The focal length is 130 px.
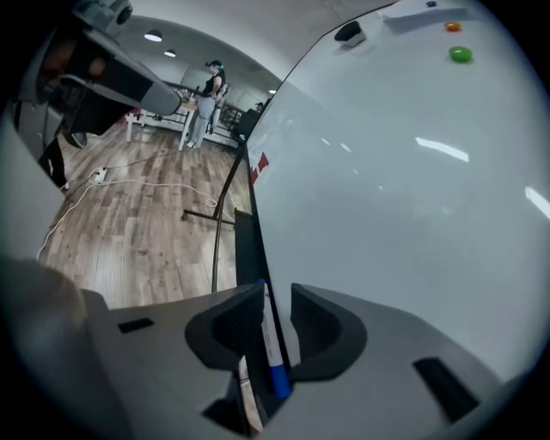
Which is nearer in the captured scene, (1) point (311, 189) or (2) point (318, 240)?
(2) point (318, 240)

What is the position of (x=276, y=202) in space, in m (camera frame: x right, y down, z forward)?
(-0.003, -0.032, 0.229)

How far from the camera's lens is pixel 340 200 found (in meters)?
0.123

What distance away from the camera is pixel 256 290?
96mm

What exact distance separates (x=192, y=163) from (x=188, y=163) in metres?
0.072

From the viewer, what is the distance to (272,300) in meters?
0.163

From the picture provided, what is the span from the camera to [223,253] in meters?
1.109

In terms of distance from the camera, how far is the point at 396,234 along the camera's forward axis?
74mm

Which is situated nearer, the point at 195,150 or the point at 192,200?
the point at 192,200

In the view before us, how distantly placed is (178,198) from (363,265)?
1.614 metres

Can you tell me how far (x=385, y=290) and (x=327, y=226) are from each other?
7.7 centimetres

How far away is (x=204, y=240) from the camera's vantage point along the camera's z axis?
106.7 cm

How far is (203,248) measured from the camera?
100.2 centimetres

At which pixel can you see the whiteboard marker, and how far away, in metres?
[269,340], 0.117 metres

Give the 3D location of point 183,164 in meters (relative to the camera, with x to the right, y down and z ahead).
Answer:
(-1.428, -0.844, 1.620)

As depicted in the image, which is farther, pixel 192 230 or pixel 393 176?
pixel 192 230

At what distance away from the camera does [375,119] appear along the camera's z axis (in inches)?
3.95

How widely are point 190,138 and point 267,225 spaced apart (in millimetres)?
2932
